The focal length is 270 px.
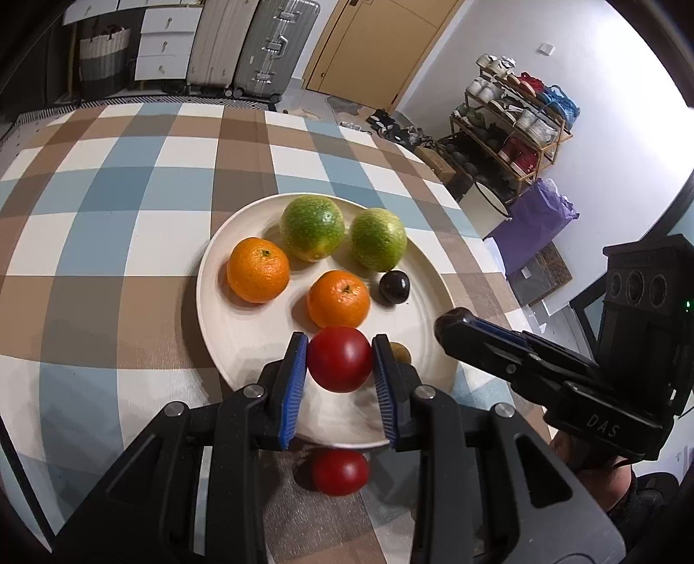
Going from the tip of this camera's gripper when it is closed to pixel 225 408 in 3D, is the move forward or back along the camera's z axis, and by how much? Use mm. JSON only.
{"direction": "back", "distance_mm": 63}

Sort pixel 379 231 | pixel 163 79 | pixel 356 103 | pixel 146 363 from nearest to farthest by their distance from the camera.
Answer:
pixel 146 363
pixel 379 231
pixel 163 79
pixel 356 103

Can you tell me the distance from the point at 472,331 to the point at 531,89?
1888 millimetres

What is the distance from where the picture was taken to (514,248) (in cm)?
140.2

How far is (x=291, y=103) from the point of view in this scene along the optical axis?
1.795m

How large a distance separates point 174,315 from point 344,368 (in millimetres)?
142

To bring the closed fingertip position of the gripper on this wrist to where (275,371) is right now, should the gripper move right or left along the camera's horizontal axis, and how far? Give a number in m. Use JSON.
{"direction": "left", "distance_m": 0.024}

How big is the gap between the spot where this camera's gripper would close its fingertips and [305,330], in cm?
8.7

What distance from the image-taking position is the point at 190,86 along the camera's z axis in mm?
1341

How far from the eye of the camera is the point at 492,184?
5.128ft

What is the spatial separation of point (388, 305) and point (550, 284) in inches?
68.02

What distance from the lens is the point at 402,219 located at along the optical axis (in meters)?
0.382

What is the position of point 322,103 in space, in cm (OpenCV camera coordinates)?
(-14.9, -150.2, 203.6)

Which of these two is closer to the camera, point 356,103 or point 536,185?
point 536,185

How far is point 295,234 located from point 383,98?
292.0 centimetres

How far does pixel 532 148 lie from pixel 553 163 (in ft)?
0.769

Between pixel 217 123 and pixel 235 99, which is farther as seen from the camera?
pixel 235 99

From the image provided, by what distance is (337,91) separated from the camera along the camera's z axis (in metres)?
2.259

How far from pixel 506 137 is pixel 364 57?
5.132 feet

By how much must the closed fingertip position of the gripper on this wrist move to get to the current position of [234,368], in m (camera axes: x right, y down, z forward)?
(-0.069, 0.029, 0.027)

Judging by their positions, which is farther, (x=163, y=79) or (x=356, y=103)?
(x=356, y=103)

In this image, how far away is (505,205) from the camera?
1.445 meters

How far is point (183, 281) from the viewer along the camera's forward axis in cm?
19.2

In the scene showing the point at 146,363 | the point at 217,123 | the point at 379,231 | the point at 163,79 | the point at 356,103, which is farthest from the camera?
the point at 356,103

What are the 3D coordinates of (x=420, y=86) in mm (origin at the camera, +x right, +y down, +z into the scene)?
(878, -2009, 2283)

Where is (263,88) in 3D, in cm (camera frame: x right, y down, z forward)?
(-55.7, -134.1, 156.5)

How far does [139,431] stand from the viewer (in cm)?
11.4
